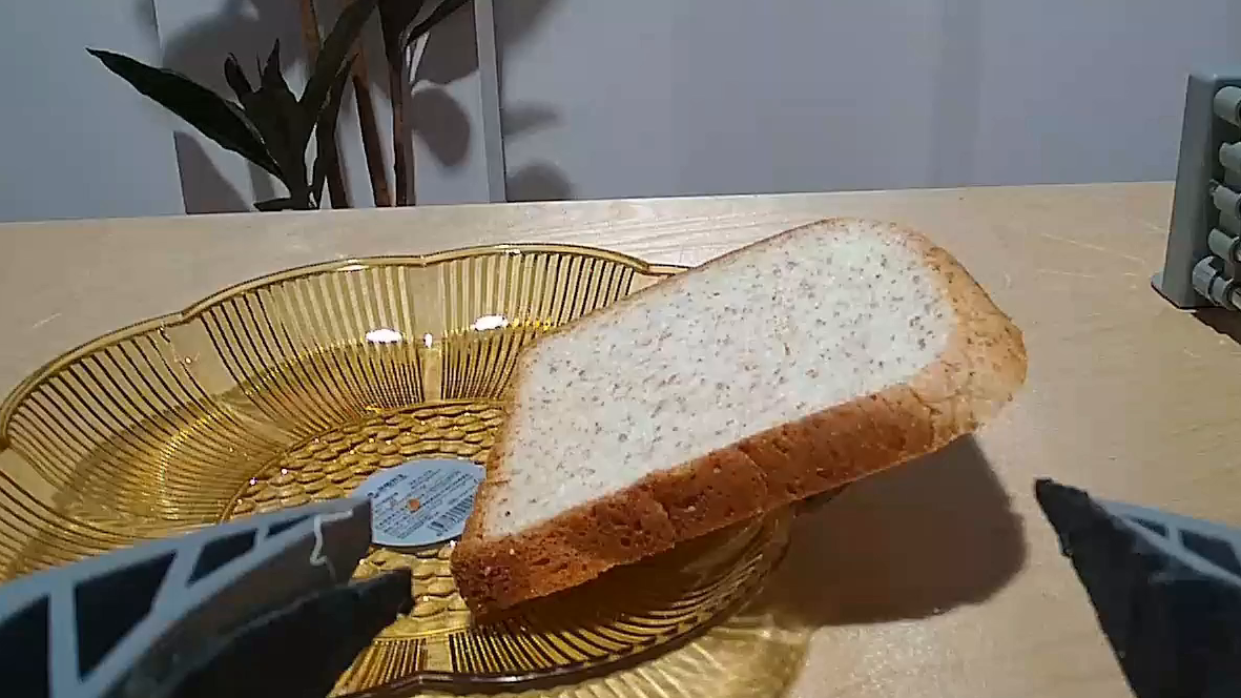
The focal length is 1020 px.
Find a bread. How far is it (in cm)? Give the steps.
Pixel: (825, 352)
Edge pixels: (486, 480), (986, 294)
Size in the image = sqrt((986 - 486)^2 + (480 - 294)^2) = 533 px
Real size: about 12.8 cm
Distance = focal length * real size / size in the image = 1020 * 12.8 / 533 = 24.5 cm
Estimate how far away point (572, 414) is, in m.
0.26
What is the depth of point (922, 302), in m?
0.24
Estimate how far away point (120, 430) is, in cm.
26.5
